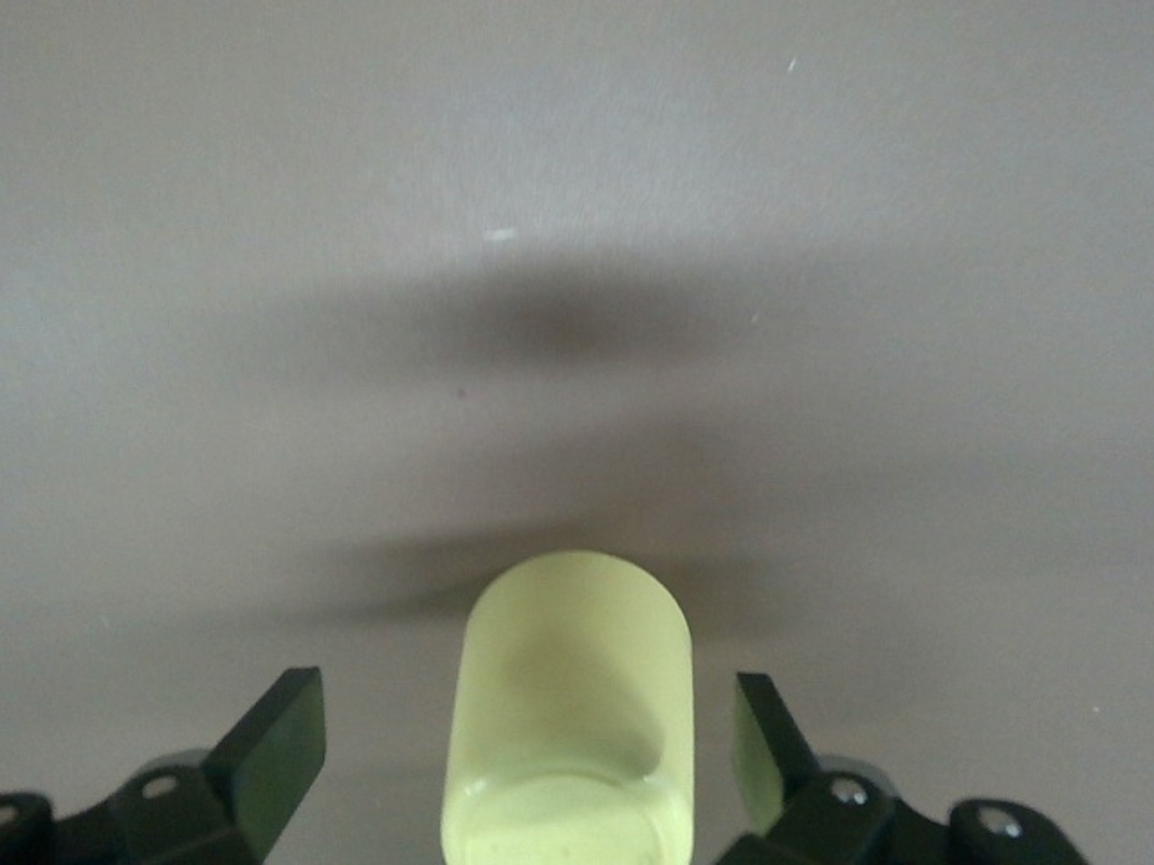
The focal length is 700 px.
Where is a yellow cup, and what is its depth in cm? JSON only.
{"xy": [570, 746], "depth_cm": 14.9}
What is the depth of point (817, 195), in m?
0.199
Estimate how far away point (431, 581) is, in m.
0.227
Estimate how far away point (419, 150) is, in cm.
19.8
